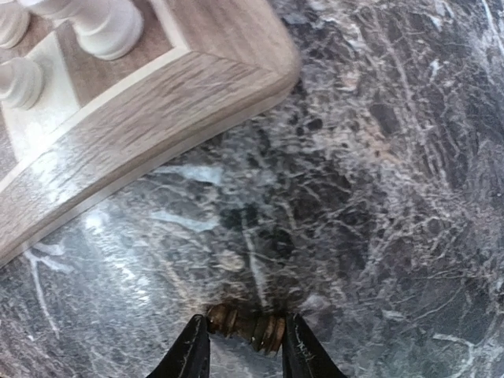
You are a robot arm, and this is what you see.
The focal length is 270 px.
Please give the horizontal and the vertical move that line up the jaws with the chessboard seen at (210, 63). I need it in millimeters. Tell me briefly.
Move the gripper 8 mm left and 89 mm up.
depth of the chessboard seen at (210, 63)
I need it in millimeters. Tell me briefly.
59 mm, roughly.
